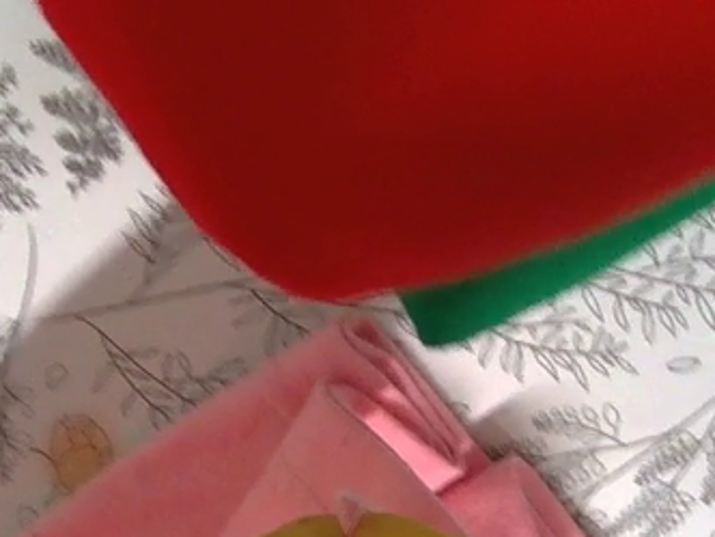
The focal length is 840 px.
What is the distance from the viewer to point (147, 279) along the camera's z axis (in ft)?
0.608

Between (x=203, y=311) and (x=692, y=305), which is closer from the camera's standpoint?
(x=692, y=305)

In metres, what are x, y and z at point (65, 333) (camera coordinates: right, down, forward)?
(-0.067, 0.015, 0.192)

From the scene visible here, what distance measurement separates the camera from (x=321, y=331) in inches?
7.06

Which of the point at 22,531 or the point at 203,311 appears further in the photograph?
the point at 22,531

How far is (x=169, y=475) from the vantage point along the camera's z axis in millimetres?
192

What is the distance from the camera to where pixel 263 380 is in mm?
183

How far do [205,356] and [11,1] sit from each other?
0.088m

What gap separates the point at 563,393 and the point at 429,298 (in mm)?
64

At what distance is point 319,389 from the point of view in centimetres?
17.6

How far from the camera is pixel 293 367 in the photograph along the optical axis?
180mm

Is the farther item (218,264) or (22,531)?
(22,531)

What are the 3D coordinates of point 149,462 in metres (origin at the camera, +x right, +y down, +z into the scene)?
(-0.048, 0.044, 0.193)

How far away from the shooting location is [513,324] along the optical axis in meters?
0.171

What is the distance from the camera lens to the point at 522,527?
167 millimetres

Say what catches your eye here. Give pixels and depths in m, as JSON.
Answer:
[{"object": "green t-shirt", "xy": [505, 296], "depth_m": 0.123}]

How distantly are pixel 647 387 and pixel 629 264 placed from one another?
2.5 centimetres

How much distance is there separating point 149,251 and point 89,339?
1.05 inches
